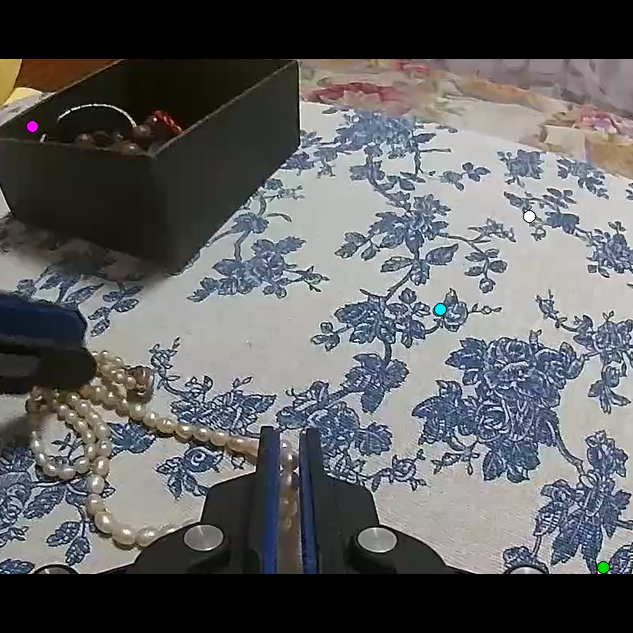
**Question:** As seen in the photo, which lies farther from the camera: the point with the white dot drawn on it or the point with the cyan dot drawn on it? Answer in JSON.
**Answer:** {"answer": "point with the white dot drawn on it"}

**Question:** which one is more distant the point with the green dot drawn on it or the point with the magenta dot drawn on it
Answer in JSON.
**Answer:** {"answer": "point with the magenta dot drawn on it"}

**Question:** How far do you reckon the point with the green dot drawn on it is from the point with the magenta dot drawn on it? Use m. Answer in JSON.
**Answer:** {"answer_m": 0.330}

